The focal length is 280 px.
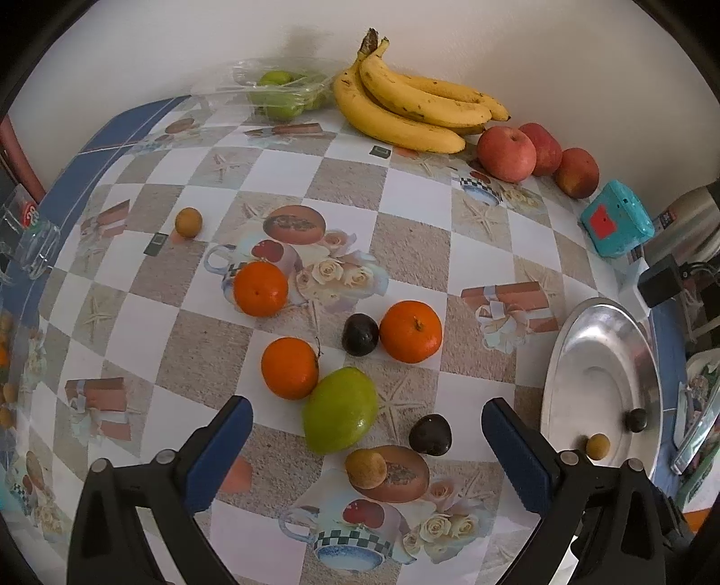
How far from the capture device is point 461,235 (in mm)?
230

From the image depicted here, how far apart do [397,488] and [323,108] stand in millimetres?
421

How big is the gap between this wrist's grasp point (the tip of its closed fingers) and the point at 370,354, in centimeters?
5.6

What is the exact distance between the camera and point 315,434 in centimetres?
13.9

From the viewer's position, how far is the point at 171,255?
19.2 centimetres

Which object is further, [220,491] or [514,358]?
[514,358]

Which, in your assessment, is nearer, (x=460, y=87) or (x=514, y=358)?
(x=514, y=358)

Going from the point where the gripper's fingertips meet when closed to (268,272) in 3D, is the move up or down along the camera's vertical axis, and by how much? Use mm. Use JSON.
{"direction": "up", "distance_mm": 63}

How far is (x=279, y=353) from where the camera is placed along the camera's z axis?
0.480ft

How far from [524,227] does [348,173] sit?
19.0 cm

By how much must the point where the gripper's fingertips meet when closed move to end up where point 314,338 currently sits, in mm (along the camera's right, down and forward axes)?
(-34, -20, 54)

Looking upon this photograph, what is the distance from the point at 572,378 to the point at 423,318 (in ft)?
0.551

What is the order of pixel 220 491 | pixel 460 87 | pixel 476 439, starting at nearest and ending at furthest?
pixel 220 491 < pixel 476 439 < pixel 460 87

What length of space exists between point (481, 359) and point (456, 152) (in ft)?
0.756

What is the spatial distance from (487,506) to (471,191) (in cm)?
29.0

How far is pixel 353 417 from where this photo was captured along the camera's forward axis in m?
0.140

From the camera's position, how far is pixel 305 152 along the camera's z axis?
24.6 cm

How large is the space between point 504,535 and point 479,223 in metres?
0.276

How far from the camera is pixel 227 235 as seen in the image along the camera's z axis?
205 mm

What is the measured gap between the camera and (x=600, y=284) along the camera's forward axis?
0.244 m

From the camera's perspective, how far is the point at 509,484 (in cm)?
16.0

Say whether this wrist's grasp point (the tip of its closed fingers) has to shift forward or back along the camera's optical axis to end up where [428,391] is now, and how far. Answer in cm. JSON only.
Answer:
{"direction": "forward", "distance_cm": 5.1}

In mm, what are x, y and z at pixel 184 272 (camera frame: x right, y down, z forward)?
(-147, -36, 189)

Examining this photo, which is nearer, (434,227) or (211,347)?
(211,347)

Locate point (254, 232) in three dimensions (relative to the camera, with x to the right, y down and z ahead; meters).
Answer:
(-0.091, -0.069, 0.208)

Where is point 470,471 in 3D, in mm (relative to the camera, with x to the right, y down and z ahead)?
(75, 109, 163)

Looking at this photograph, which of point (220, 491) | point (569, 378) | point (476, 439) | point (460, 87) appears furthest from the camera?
point (460, 87)
